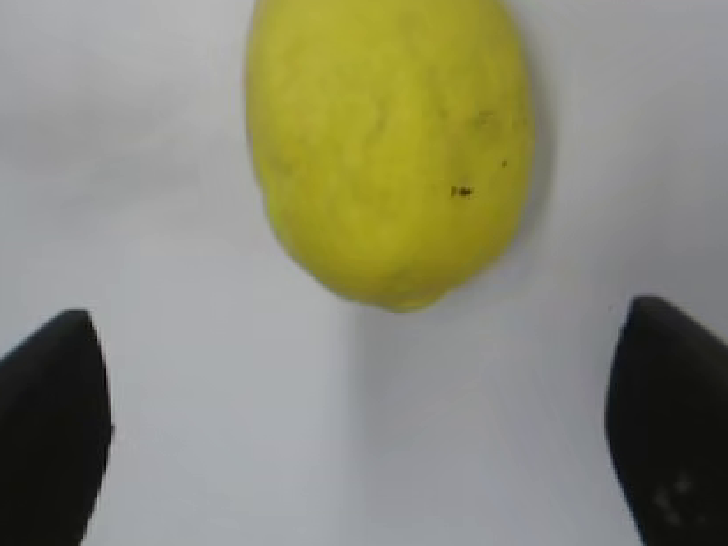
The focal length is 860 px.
Query: Is the lemon at [389, 106] less than 7 cm away from where the picture was taken? Write 1 for yes and 0 for no.
Result: 0
Query: Quick one: depth of the spot at pixel [276, 440]?
Result: 23.9 cm
Query: Please tell me the depth of the white table at [720, 16] as seen from the camera.
Result: 20.4 cm
Query: whats closer to the camera the spot at pixel [490, 527] or the spot at pixel [439, 267]
Result: the spot at pixel [439, 267]
Query: Find the depth of the spot at pixel [34, 27].
Result: 21.8 cm
Query: The spot at pixel [101, 295]: more than 18 cm from the lens or not? Write 1 for yes and 0 for no.
Result: 1
Query: depth of the spot at pixel [170, 490]
Result: 24.5 cm
Query: Looking at this photo, what's the depth of the spot at pixel [6, 69]?
Result: 22.2 cm
